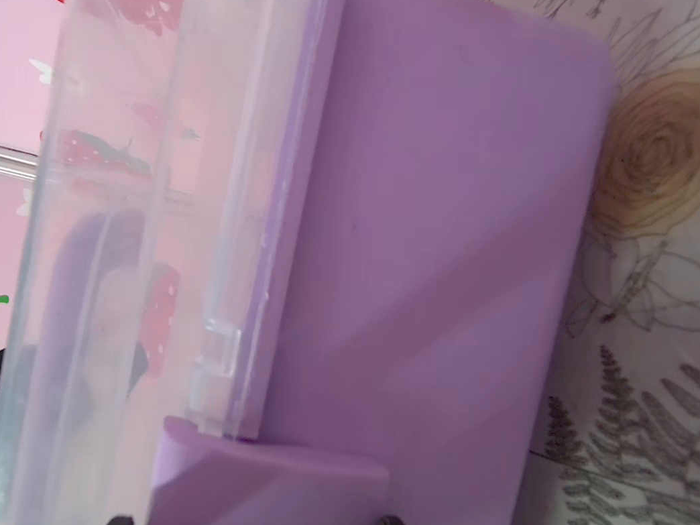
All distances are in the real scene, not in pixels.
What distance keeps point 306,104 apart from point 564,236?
0.211 feet

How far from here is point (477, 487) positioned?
0.347 ft

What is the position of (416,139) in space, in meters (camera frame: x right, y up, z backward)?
(0.013, 0.025, -0.104)

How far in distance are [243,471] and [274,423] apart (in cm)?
1.3

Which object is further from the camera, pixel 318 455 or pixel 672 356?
pixel 672 356

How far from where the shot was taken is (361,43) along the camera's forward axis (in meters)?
0.10

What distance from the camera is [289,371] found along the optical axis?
0.09 m

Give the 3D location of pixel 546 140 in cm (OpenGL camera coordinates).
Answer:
(4.1, 2.5, -11.2)

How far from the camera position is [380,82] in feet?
0.33

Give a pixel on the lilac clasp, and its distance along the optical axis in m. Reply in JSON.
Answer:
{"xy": [268, 495], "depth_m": 0.081}

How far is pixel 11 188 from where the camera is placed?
653 millimetres

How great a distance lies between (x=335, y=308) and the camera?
0.10 m

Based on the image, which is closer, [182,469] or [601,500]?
[182,469]

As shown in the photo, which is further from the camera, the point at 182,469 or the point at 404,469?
the point at 404,469

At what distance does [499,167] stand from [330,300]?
4.7 cm

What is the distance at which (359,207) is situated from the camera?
0.10 metres

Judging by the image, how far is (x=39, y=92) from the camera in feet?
1.55
